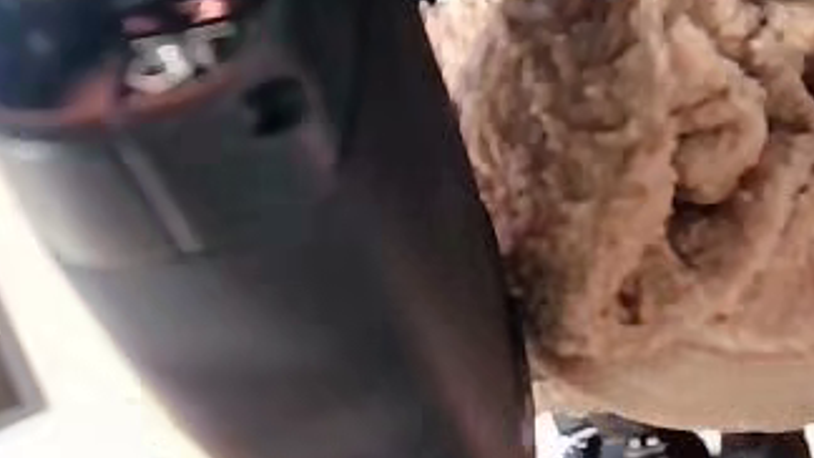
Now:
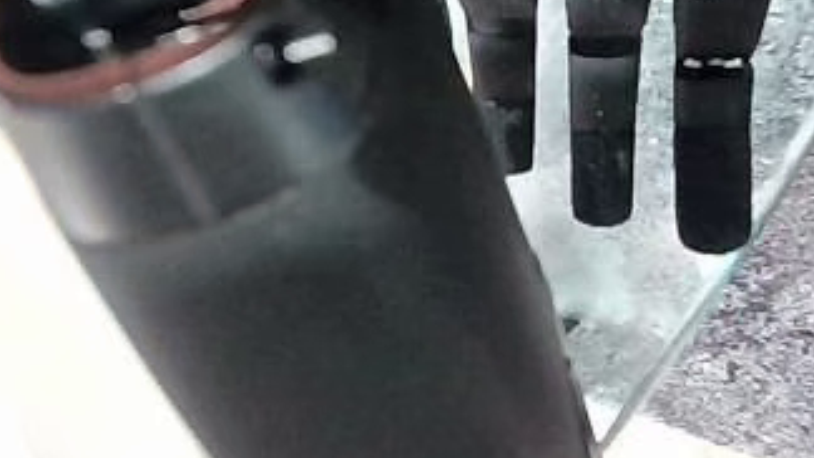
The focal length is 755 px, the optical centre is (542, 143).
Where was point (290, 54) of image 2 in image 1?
moved
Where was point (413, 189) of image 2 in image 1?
on the gripper
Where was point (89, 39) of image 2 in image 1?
moved
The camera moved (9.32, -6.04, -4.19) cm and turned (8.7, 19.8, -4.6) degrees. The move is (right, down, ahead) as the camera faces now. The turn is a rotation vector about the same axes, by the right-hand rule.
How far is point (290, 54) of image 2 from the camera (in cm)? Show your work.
In image 1: it moved, so can't triangulate
Depth by eye ≈ 5.2 cm
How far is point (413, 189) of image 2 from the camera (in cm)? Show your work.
In image 1: it moves with the camera, so can't triangulate
Depth by eye ≈ 6.0 cm
